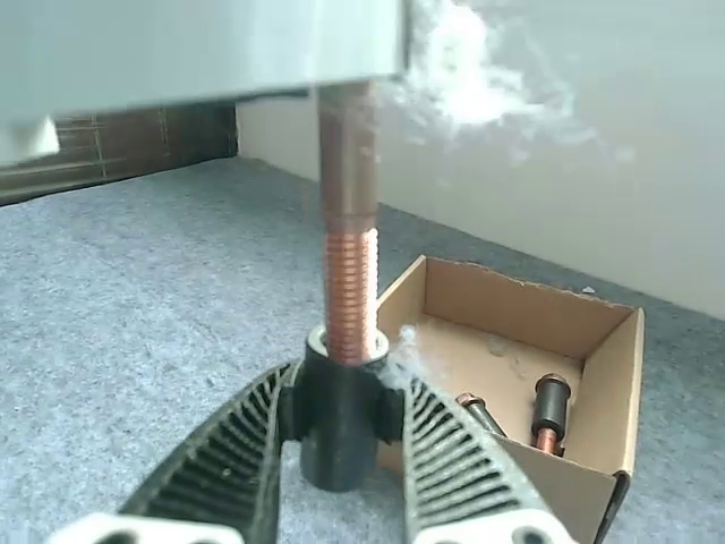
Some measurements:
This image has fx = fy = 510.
Q: Measure how far the spot at (476, 426) and the black sleeve located at (338, 438) are from each other. Measure in centimetres. Just the number.
A: 3.3
Q: I wonder if the spot at (555, 40) is further away from the camera than the black sleeve located at (338, 438). True or false?
A: True.
Q: I'd like the distance from the camera to the spot at (476, 426). Measure in centimetres. Just the number.
A: 9.7
Q: Could you check if the spot at (139, 517) is closer to the camera than 17cm? True or false?
A: True.
Q: Is the spot at (598, 271) in excess of 30cm from the lens? True or false?
A: True.
Q: What depth would a depth sensor at the camera report for the spot at (605, 315) (centimetres)? Just the number.
A: 33.7
Q: Depth of the spot at (80, 450) from the viewer (centimetres)? Just the number.
A: 27.3
Q: Give me the range from the camera to the spot at (352, 445). Measure in centimetres. Just the number.
A: 11.4
